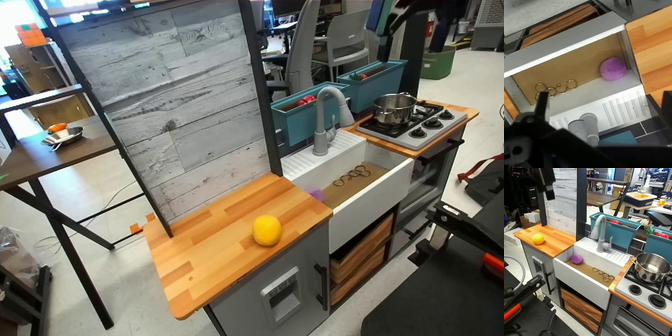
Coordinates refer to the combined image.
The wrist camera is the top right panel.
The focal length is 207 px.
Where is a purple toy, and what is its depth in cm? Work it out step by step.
Pixel: (613, 68)
Opposite edges: (600, 73), (625, 64)
Size in the image = √((625 - 600)² + (73 - 64)²) = 27 px
Real size ≈ 7.3 cm
Distance = focal length × real size / size in the image = 207 × 7.3 / 27 = 56.0 cm
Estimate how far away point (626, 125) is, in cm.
57.9
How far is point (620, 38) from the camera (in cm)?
55.0
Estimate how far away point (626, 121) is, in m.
0.573
